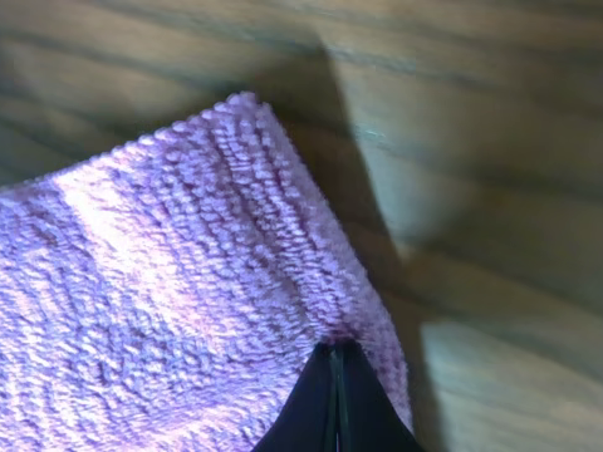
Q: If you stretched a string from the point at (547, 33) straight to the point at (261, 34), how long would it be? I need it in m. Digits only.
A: 0.055
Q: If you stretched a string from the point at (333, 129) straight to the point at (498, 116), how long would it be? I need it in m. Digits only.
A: 0.033
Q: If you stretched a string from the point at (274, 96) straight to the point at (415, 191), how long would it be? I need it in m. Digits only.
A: 0.037
